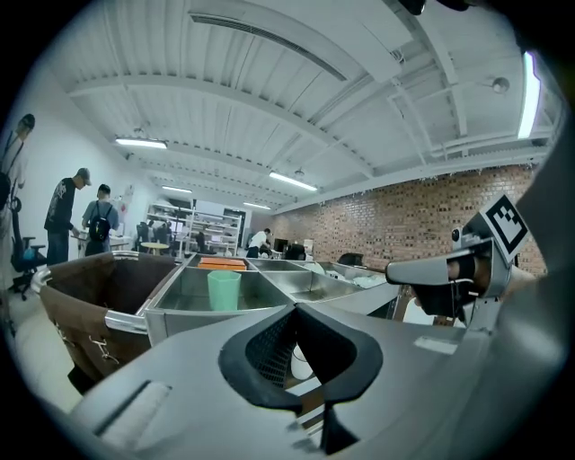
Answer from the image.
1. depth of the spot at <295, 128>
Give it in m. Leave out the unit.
1.58
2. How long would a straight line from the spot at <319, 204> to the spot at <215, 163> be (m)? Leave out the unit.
3.00
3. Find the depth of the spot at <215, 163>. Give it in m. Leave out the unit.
3.03
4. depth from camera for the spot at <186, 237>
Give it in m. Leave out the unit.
3.95
